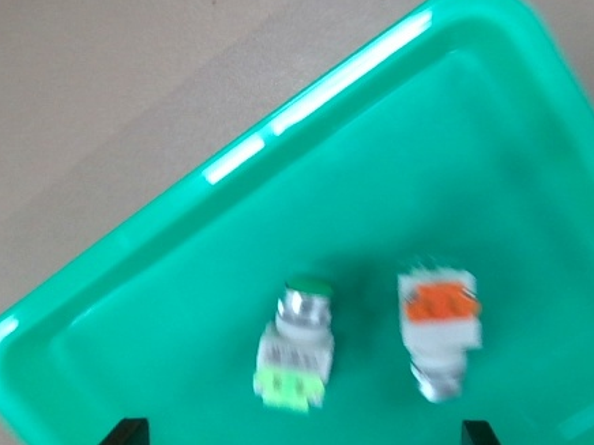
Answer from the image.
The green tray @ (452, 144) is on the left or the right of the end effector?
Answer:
Right.
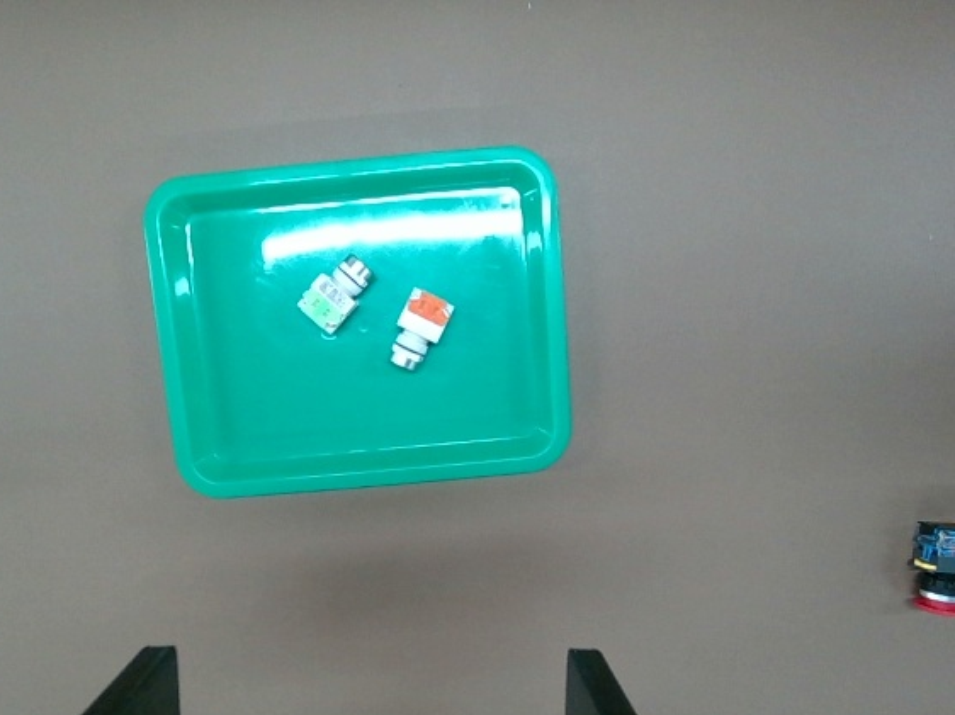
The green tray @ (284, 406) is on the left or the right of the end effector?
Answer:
Left.
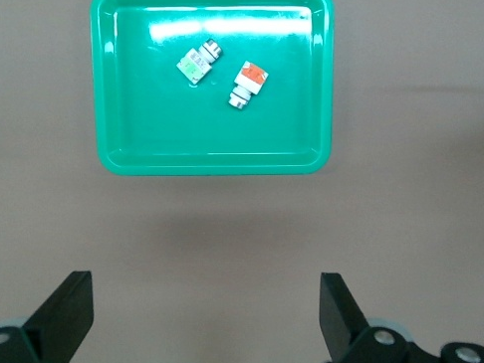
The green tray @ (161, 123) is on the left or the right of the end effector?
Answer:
Left.
